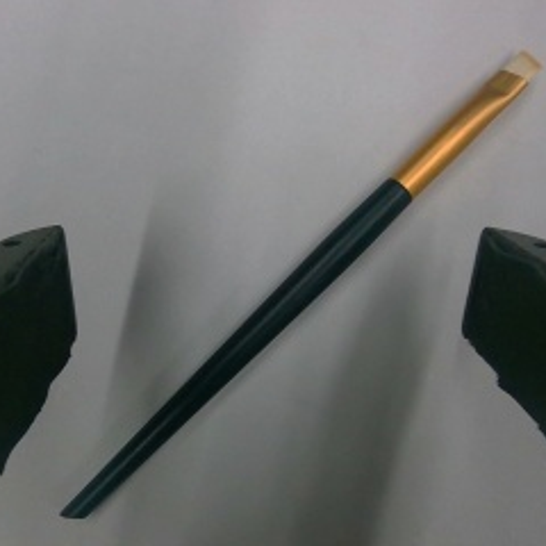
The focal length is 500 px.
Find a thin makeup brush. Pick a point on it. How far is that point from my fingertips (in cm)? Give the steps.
Where the fingertips would meet: pixel (280, 281), depth ≈ 11.2 cm
Thin makeup brush: pixel (271, 319), depth ≈ 11.7 cm
Ahead = object depth - fingertip depth = 11.7 - 11.2 = 0.5 cm
Right of the fingertips ≈ -0.2 cm
Down from the fingertips ≈ 0.9 cm
Distance = √(ahead² + right² + down²) = √(0.5² + (-0.2)² + 0.9²) = 1.0 cm
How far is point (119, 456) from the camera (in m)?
0.123
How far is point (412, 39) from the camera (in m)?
0.118
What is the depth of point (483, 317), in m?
0.092
